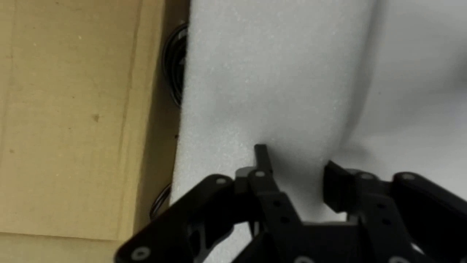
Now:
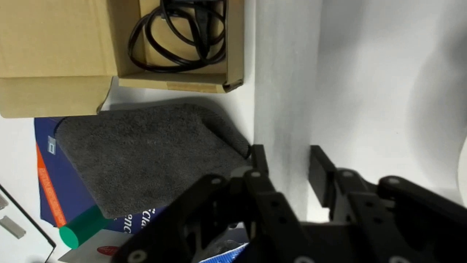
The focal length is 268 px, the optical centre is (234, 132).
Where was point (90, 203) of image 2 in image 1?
out of view
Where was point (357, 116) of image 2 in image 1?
out of view
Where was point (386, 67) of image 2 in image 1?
out of view
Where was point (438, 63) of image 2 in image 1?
out of view
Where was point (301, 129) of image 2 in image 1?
moved
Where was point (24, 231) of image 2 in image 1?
out of view
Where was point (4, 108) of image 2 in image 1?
out of view
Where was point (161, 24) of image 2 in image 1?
hidden
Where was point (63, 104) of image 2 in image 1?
out of view
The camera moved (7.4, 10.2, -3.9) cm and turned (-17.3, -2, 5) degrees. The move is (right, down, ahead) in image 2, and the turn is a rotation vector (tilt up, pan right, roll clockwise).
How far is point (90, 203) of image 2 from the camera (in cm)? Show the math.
Match in image 1: out of view, so can't triangulate
Estimated depth ≈ 36.5 cm
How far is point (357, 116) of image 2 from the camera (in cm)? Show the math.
Match in image 1: out of view, so can't triangulate
Estimated depth ≈ 24.2 cm
